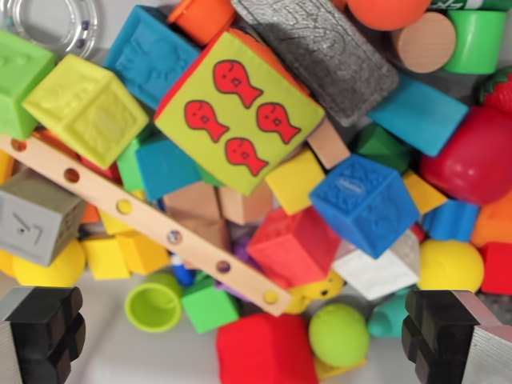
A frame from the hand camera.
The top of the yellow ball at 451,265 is 2.6 cm above the tabletop.
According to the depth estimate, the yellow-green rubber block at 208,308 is 40.4 cm from the camera.
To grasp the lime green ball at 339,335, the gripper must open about 6.0 cm.
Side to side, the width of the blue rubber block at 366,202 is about 7.4 cm.
